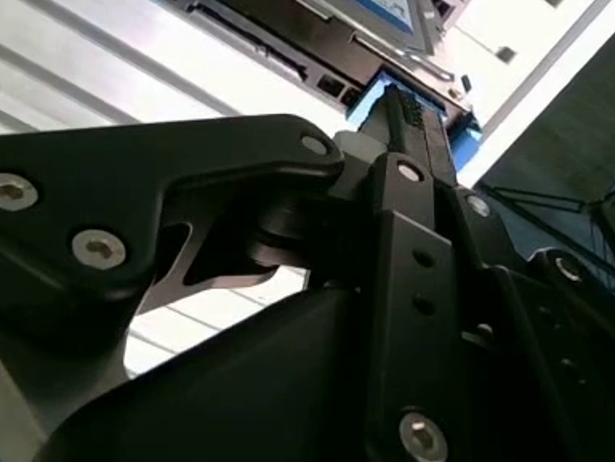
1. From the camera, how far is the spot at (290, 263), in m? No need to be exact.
Approx. 0.12 m.
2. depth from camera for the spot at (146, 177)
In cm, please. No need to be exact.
Approx. 9 cm.
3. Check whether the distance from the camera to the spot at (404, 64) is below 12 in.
Yes.
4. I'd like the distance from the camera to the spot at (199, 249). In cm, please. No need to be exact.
Approx. 11 cm.
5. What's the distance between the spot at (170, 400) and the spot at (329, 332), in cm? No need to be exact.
Approx. 2 cm.
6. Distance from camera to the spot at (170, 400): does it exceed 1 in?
Yes.
